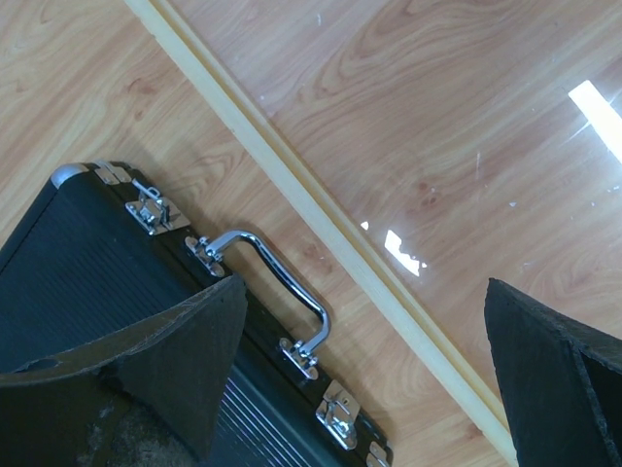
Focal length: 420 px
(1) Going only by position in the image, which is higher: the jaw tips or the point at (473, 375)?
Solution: the jaw tips
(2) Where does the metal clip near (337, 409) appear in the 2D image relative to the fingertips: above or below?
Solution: below
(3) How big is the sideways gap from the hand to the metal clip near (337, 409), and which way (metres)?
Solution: 0.018 metres to the left
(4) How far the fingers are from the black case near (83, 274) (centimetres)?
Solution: 21.8 centimetres
